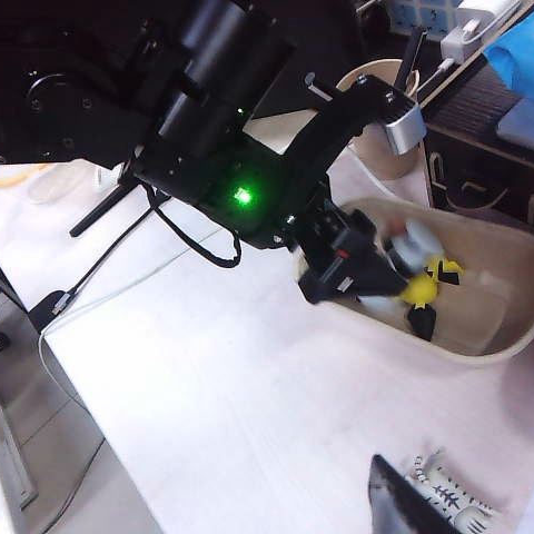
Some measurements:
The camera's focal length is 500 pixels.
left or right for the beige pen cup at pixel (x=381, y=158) right
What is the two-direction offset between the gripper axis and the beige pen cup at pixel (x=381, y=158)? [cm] Go 15.0 cm to the right and 8.4 cm down.
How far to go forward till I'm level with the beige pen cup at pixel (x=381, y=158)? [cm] 40.5 cm from the fingertips.
